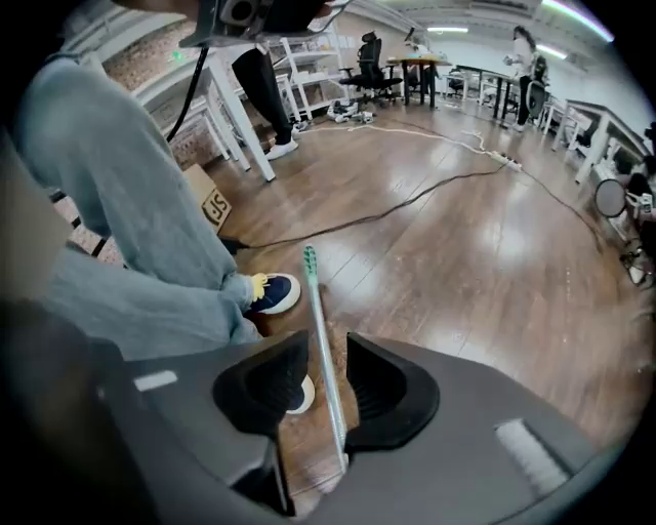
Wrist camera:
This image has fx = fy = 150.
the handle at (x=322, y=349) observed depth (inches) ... 12.5
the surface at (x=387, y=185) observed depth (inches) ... 23.3
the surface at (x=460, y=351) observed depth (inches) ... 9.9
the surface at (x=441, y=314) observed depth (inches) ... 12.1
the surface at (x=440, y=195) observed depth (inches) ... 19.6
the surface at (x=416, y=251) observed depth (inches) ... 16.1
